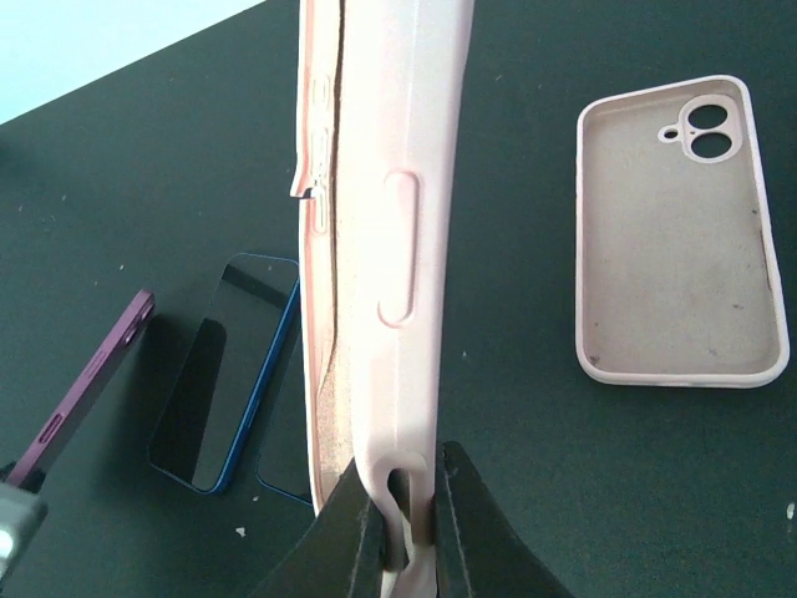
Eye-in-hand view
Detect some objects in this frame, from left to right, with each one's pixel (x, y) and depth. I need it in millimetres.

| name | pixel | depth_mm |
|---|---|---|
| purple smartphone | [30, 471] | 263 |
| blue smartphone | [198, 439] | 290 |
| blue smartphone | [283, 462] | 259 |
| beige phone case | [679, 280] | 211 |

